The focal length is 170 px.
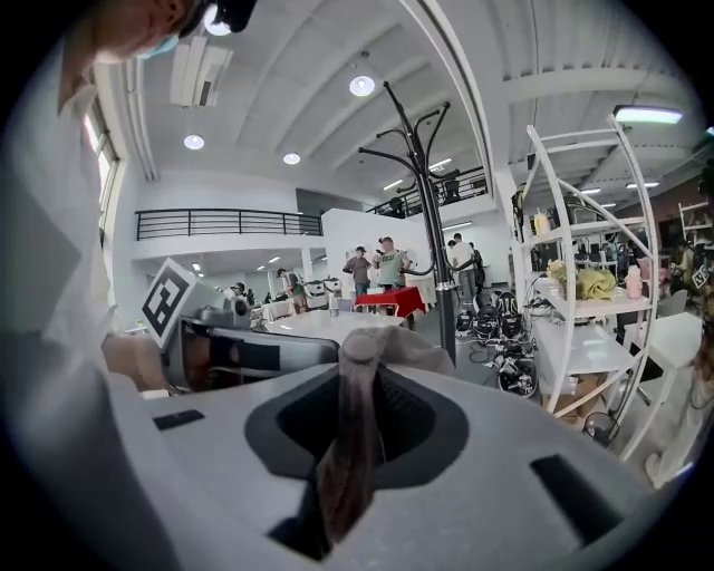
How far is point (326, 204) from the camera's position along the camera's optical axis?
6527mm

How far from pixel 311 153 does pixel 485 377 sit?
7619 mm

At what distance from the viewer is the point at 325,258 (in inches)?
248.35

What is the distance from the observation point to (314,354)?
13.3 cm

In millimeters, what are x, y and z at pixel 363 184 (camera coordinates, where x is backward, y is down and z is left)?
(-7449, -4674, -240)

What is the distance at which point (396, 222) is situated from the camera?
4.37 m

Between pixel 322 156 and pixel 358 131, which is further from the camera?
pixel 322 156

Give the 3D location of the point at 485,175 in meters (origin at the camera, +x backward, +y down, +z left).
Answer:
(-2.590, -2.150, -2.586)

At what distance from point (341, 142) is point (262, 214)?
3811 millimetres

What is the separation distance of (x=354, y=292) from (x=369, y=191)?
5.65m

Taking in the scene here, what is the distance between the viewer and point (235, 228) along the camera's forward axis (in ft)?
14.34

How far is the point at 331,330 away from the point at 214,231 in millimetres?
5260

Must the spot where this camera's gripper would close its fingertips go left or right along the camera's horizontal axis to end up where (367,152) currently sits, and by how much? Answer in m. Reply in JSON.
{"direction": "right", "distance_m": 0.042}

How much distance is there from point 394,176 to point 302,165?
4.17 meters

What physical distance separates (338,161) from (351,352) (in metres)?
7.62

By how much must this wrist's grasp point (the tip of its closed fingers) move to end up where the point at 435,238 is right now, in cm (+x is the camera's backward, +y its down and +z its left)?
(-39.8, -19.3, -25.6)

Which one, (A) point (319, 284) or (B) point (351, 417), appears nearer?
(B) point (351, 417)

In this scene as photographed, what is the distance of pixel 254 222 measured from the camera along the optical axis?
474.4 cm

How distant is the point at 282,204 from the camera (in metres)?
5.37

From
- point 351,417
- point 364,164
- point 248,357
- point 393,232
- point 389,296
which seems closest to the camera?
point 351,417

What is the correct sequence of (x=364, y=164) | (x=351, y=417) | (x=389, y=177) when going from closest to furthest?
(x=351, y=417) → (x=364, y=164) → (x=389, y=177)

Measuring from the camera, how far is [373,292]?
263.6cm

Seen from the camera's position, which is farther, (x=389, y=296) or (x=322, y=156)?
(x=322, y=156)

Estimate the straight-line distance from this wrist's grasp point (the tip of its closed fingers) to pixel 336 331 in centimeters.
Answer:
101.4

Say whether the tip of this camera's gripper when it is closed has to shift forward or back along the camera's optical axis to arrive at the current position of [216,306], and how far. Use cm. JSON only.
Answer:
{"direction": "forward", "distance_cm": 4.3}

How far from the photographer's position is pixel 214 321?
126 mm

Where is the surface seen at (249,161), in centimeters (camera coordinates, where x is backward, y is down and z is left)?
(-449.6, -418.1, 377.1)
